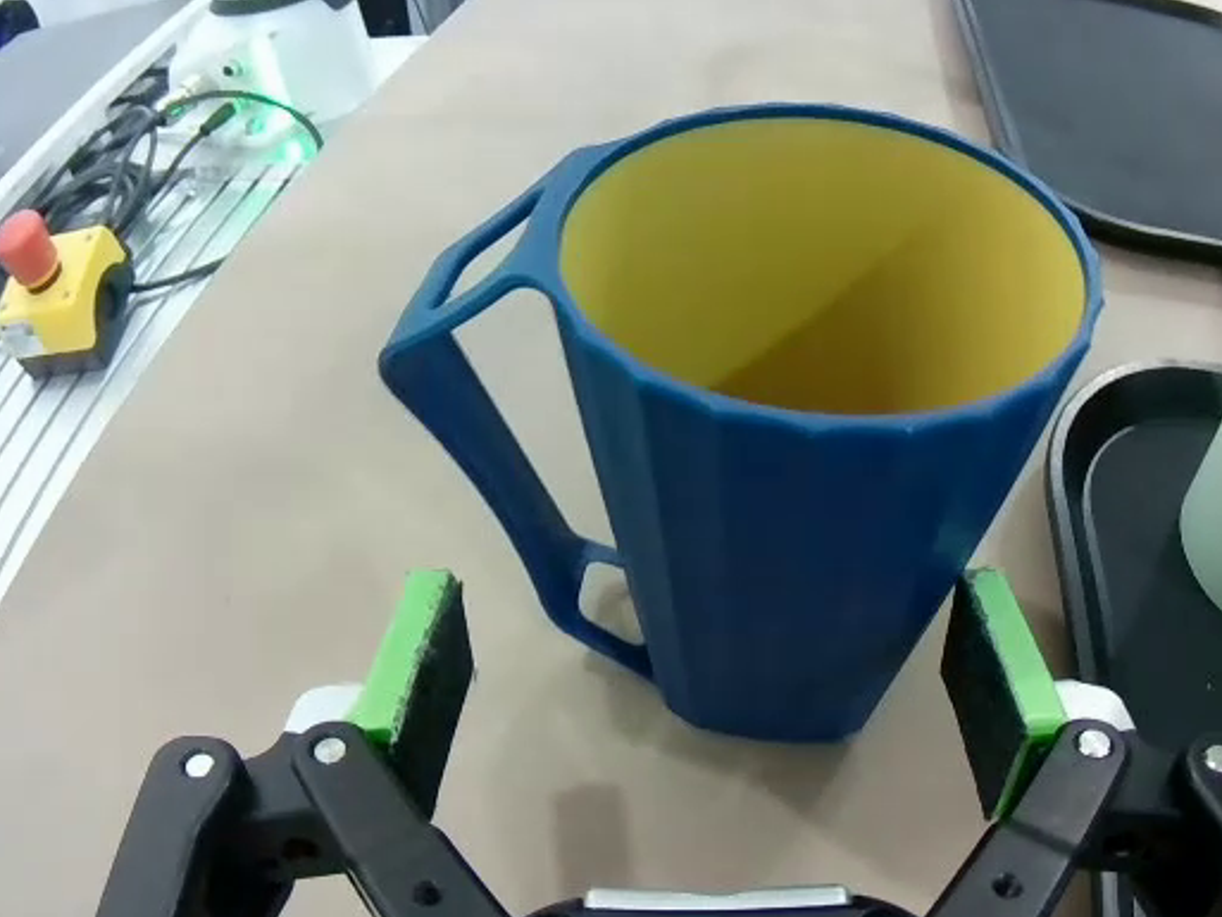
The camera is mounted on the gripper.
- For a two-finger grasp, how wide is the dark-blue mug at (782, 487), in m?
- 0.091 metres
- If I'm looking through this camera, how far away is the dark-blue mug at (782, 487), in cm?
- 9.9 centimetres
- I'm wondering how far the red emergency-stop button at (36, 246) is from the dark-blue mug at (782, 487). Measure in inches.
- 20.7 inches
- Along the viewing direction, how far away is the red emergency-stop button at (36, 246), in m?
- 0.403 metres
